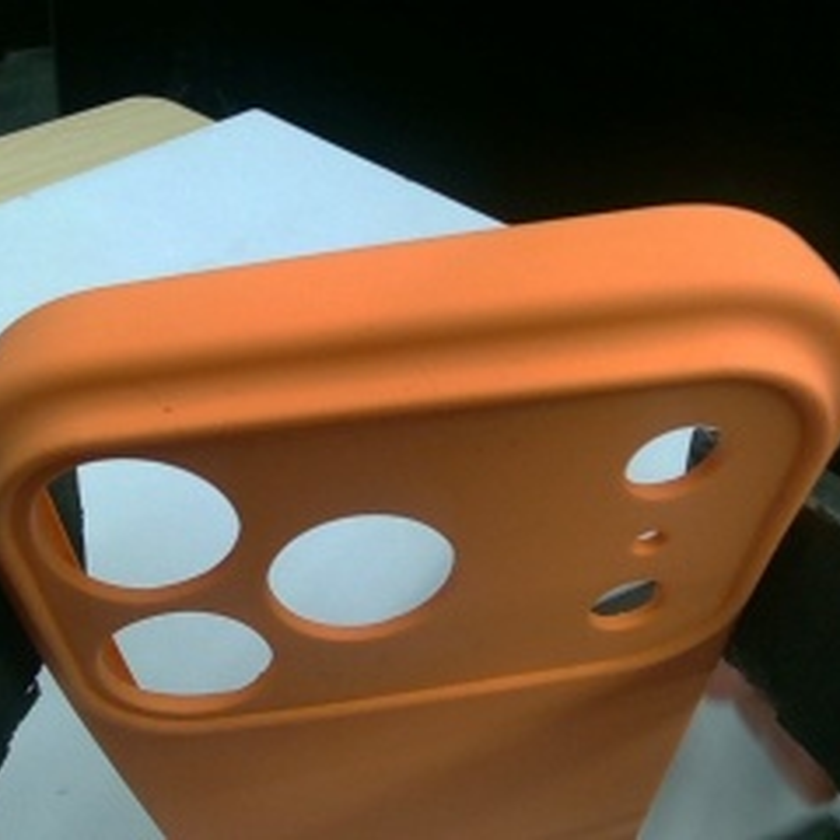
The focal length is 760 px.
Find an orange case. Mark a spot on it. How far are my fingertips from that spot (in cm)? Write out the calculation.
Where the fingertips would meet: at (376, 470), depth ≈ 11.4 cm
Orange case: at (446, 404), depth ≈ 5.7 cm
Forward = object depth − fingertip depth = 5.7 − 11.4 = -5.7 cm
Right of the fingertips ≈ 0.1 cm
Down from the fingertips ≈ -0.9 cm
Total distance = √(forward² + right² + down²) = √((-5.7)² + 0.1² + (-0.9)²) = 5.8 cm
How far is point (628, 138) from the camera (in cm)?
82.2
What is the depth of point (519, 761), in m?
0.097
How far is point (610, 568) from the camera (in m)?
0.073
